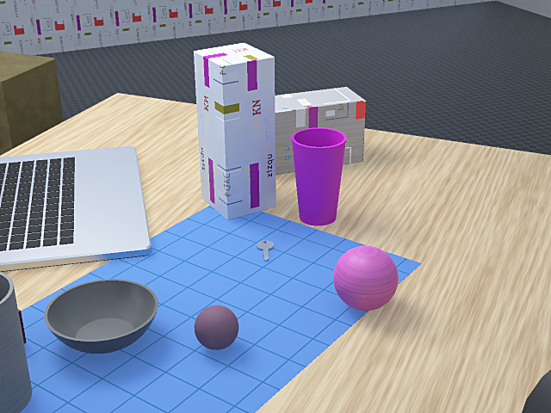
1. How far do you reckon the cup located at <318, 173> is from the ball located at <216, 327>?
Best guess: 283 millimeters.
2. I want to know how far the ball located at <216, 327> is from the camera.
It's 774 millimeters away.
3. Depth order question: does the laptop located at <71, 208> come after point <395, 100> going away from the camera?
No.
